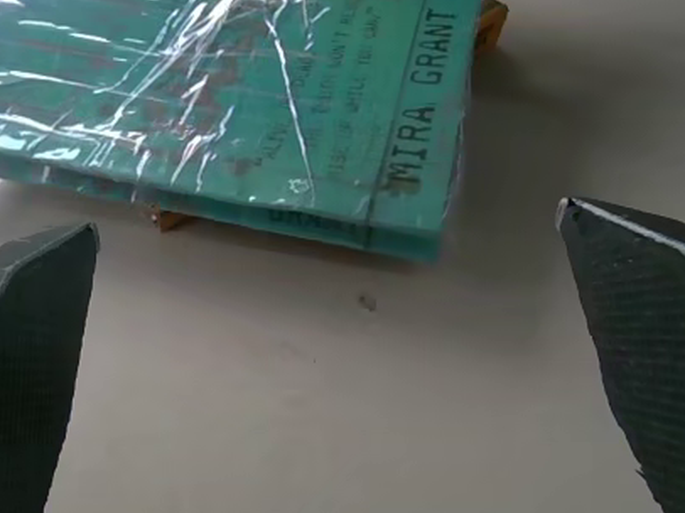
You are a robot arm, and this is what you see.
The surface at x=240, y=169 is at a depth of 25.4cm.
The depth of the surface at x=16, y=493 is 6.9cm.
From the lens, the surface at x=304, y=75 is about 28.0cm away.
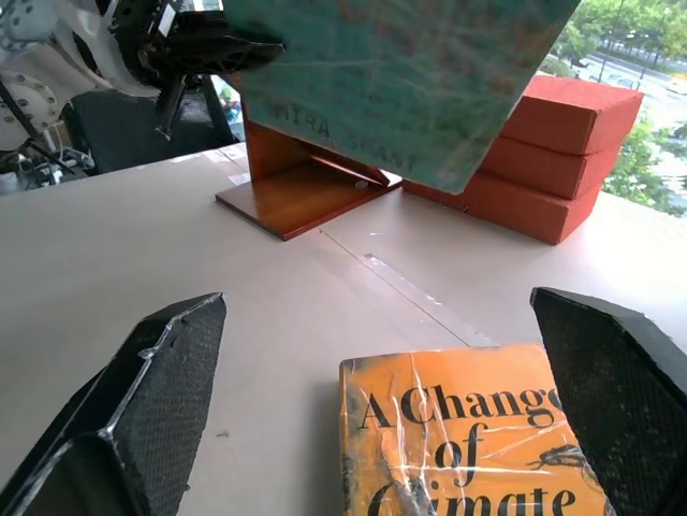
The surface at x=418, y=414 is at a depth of 26.8cm.
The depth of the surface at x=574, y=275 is 44.4cm.
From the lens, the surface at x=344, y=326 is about 38.9cm away.
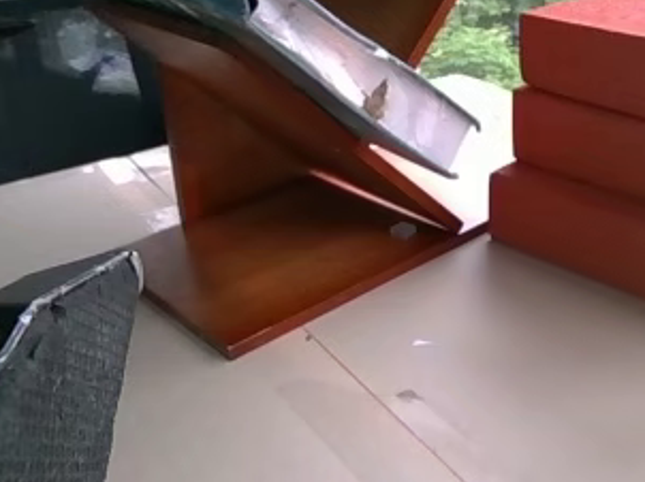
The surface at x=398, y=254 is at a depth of 54.2cm.
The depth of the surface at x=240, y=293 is 52.1cm.
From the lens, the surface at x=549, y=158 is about 51.7cm away.
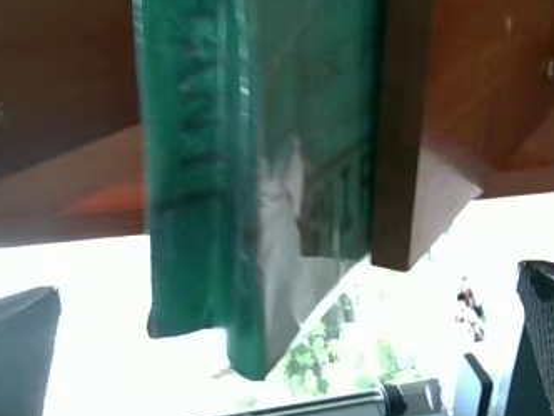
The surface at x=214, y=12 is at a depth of 8.5cm.
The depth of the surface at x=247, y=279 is 9.2cm.
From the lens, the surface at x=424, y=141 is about 12.7cm away.
